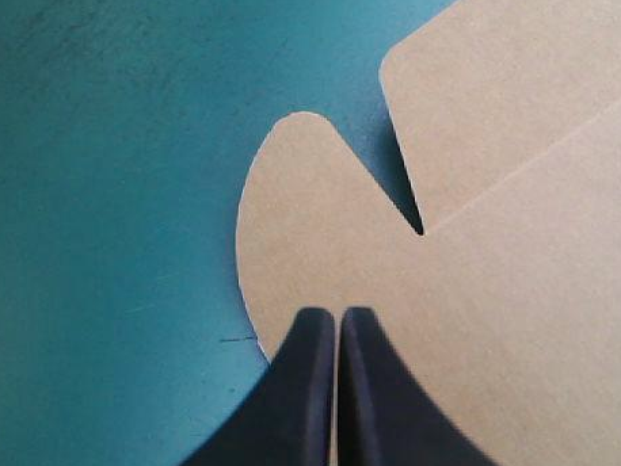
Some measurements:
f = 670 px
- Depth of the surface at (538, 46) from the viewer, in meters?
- Roughly 0.33 m.
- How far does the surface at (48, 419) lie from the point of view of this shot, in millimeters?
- The surface at (48, 419) sits about 342 mm away.
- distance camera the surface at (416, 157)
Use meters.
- It's about 0.34 m away.
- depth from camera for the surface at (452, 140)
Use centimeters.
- Somewhere near 33 cm.
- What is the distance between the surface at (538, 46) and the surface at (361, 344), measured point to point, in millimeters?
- Just about 272 mm.
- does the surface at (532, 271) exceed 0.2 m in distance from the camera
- yes
